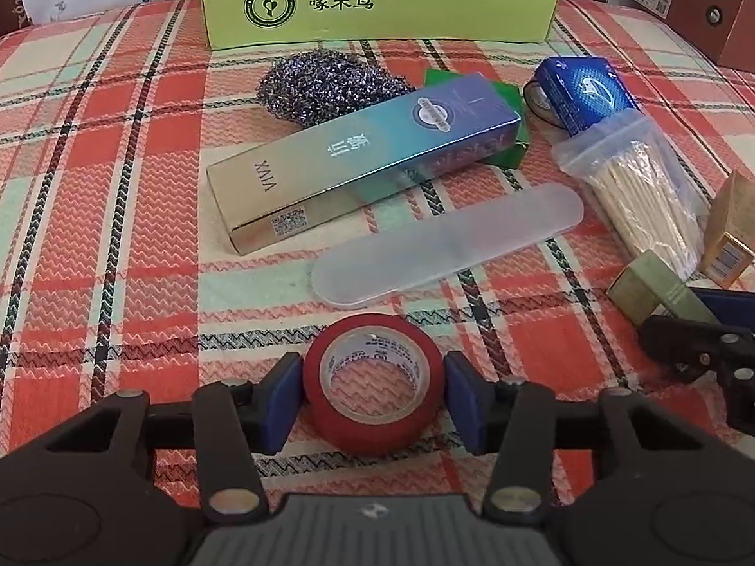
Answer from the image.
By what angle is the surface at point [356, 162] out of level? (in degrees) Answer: 14°
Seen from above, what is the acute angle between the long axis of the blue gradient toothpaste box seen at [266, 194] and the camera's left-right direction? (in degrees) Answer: 26°
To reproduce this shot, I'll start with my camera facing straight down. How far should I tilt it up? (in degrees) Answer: 36°
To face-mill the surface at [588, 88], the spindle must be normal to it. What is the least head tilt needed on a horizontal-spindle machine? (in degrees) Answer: 72°
